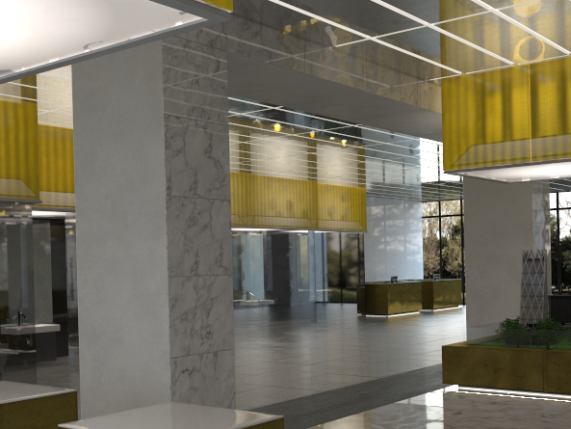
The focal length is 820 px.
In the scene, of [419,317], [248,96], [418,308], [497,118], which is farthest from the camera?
[418,308]

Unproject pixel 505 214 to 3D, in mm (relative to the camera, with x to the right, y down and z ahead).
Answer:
(5241, 55, 22155)

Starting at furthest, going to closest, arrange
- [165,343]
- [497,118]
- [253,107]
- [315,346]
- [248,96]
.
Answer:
[315,346]
[253,107]
[497,118]
[248,96]
[165,343]

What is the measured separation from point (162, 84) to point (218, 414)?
4.52 m

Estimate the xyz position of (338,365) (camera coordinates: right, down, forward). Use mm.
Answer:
(1232, 3671, 20529)

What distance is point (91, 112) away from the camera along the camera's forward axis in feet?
35.5

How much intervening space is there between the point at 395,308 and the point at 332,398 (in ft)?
82.2

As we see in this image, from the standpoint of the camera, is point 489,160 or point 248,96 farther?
point 489,160

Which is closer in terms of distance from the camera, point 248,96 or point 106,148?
point 106,148

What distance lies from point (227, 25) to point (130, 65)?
1627 millimetres

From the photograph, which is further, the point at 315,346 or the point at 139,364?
the point at 315,346

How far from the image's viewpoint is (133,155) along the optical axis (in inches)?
410

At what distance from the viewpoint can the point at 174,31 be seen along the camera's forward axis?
5835mm

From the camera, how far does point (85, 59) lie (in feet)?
20.9

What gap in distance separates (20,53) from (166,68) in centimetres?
420

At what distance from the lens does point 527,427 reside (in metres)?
13.1

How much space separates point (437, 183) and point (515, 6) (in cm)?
2698

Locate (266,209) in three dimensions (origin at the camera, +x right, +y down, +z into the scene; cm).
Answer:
(-77, -18, 3208)

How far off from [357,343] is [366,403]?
11227mm

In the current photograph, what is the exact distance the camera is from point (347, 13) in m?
12.0

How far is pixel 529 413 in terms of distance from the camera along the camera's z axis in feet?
46.9

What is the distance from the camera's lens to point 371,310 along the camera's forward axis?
40.0m

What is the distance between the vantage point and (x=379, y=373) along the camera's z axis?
62.7 ft
